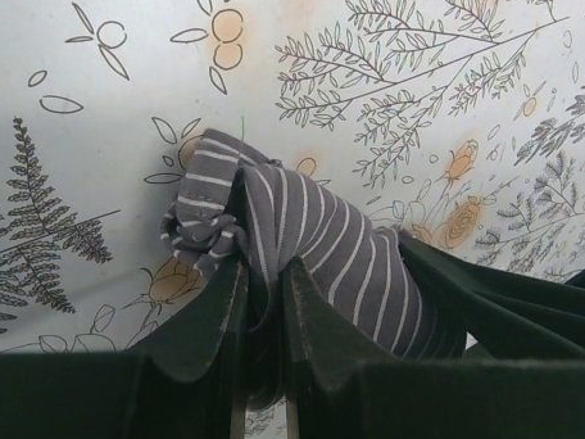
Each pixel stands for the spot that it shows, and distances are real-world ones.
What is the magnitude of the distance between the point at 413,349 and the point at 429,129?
8.9 centimetres

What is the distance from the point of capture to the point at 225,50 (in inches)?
5.37

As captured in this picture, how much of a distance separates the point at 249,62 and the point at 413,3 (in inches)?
2.57

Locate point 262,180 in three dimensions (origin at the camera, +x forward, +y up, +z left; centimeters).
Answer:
(14.2, 1.1, 0.9)

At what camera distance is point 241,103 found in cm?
14.8

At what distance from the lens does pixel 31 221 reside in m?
0.127

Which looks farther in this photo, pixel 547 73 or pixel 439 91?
pixel 547 73

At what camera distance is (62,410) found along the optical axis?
0.103ft

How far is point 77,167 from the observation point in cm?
12.8

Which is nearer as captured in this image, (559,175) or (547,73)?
(547,73)

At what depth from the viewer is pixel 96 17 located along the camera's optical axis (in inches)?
4.46

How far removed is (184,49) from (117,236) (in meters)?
0.056

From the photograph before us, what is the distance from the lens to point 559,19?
0.223 metres

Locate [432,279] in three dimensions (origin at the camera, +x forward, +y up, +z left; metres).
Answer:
(0.164, -0.019, -0.045)

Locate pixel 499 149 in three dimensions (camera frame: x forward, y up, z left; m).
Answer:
(0.244, 0.034, -0.099)

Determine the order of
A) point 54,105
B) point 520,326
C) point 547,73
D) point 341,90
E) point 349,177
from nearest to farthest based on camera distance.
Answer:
point 54,105 < point 520,326 < point 341,90 < point 349,177 < point 547,73

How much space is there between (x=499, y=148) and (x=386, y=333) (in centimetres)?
12.9

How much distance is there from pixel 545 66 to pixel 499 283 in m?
0.118

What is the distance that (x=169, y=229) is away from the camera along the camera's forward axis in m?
0.146

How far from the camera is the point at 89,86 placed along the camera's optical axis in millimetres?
120

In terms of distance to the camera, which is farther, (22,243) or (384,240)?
(384,240)

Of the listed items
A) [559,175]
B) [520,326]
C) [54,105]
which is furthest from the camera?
[559,175]

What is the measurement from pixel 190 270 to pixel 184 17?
8.0 centimetres
